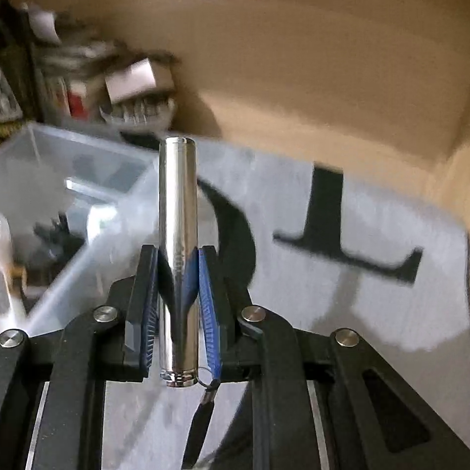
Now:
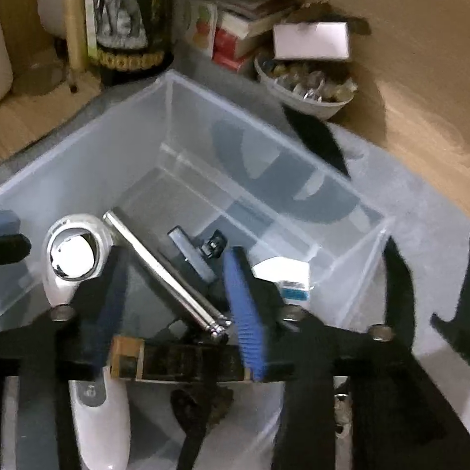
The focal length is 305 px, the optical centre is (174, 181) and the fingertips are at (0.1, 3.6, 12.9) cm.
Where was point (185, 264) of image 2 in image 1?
[53, 234]
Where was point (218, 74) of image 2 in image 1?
[75, 124]
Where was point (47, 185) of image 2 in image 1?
out of view
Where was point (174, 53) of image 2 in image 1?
[44, 118]
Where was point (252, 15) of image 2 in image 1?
[86, 77]
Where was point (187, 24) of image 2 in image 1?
[50, 96]
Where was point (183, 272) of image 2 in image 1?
[53, 239]
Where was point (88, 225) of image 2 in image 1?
out of view
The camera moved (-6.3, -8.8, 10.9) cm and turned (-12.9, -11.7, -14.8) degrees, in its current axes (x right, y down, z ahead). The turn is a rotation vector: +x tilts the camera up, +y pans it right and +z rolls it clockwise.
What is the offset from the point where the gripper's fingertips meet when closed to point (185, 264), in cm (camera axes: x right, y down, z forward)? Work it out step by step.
Same point in image 1: (53, 234)
Lens distortion: small
Without the rotation = (53, 234) rotated by (12.9, 11.7, 14.8) degrees = (120, 141)
Shift in y = 141 - 264 = -123 px
Pixels from centre = 141 - 181 = -40 px
Depth = (focal length * move down - pixels from centre * move ahead) / shift = (305 * (-8.8) - (-40) * 10.9) / (-123) = (-2684 - (-436)) / (-123) = -2248 / (-123) = 18.3 cm
Right of the camera ≈ 0.6 cm
Down from the camera ≈ 5.1 cm
From the fingertips = (right, down, depth) - fingertips = (0.6, 5.1, 18.3) - (0.1, 3.6, 12.9) = (0.5, 1.5, 5.4) cm
Is that point where the fingertips would close? no
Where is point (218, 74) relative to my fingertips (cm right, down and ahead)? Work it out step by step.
Same point in image 1: (75, 124)
Lens distortion: too large to triangulate
Estimated depth ≈ 27.9 cm
Right of the camera ≈ 4.2 cm
Down from the camera ≈ -10.3 cm
From the fingertips = (right, down, depth) - fingertips = (4.2, -10.3, 27.9) - (0.1, 3.6, 12.9) = (4.1, -13.9, 15.0) cm
Is that point where the fingertips would close? no
